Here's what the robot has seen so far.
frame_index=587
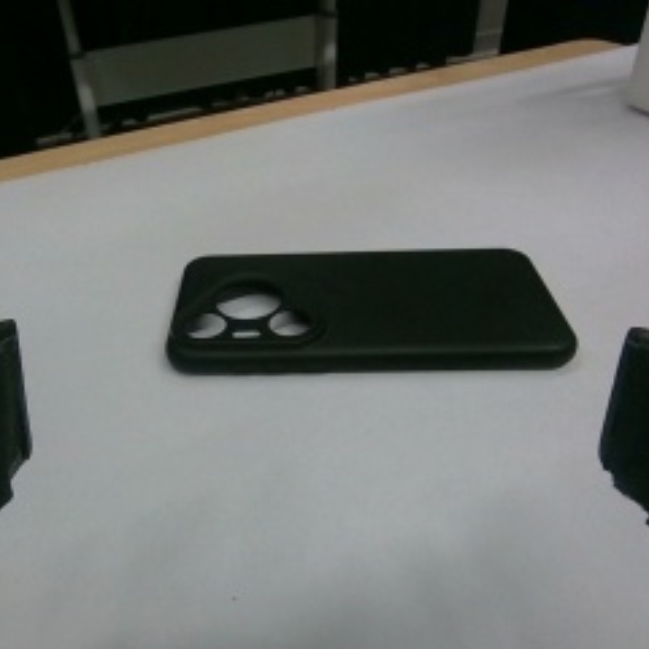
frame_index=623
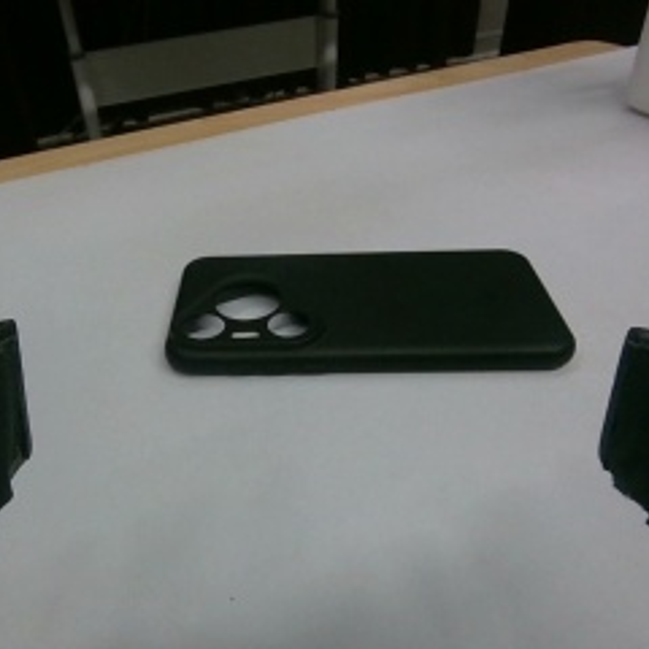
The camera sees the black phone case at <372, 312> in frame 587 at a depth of 24.8 cm.
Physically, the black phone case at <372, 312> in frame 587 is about 16.1 cm in length.
